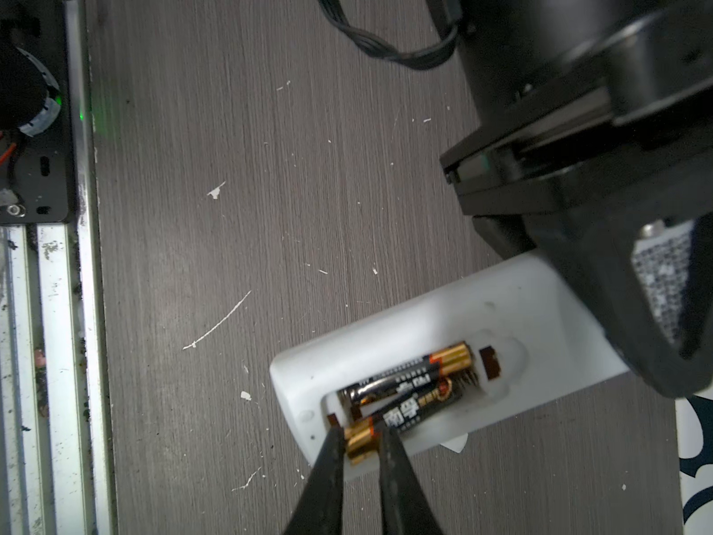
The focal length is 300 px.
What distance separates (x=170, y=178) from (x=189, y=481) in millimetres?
274

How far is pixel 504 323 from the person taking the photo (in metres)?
0.096

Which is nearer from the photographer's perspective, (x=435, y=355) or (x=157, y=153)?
(x=435, y=355)

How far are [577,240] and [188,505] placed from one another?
376mm

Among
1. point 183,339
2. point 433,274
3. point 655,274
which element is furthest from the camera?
point 433,274

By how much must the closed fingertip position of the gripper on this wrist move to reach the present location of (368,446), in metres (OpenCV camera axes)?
(0.002, 0.004, 0.005)

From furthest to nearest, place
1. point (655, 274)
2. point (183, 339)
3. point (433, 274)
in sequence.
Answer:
1. point (433, 274)
2. point (183, 339)
3. point (655, 274)

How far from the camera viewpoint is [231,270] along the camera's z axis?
304mm

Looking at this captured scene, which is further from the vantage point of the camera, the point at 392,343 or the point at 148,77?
the point at 148,77

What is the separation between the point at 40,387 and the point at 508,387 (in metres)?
0.375

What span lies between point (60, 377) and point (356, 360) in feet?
1.043

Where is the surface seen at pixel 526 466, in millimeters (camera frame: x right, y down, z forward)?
(216, 236, 370)

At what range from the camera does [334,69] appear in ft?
1.087

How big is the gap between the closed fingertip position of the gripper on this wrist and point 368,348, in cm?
2.7

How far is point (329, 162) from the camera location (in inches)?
12.88

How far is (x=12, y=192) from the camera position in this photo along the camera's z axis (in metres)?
0.255

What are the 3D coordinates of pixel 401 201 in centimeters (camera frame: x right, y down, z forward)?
(5.2, -7.1, 34.3)

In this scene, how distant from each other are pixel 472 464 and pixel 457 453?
2.6 cm

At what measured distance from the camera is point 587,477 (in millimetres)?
390

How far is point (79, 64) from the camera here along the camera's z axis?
0.923ft

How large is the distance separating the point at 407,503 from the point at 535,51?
0.103 m

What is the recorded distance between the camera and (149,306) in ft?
0.945

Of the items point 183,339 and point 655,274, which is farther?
point 183,339

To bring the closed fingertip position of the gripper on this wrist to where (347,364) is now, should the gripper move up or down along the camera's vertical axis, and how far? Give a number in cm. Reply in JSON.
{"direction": "up", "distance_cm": 2.2}

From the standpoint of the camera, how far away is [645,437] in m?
0.414

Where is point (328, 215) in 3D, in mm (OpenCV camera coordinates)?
(-30, -52, 325)

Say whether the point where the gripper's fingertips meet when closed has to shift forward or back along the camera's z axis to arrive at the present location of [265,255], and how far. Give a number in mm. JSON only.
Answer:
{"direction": "forward", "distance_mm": 217}
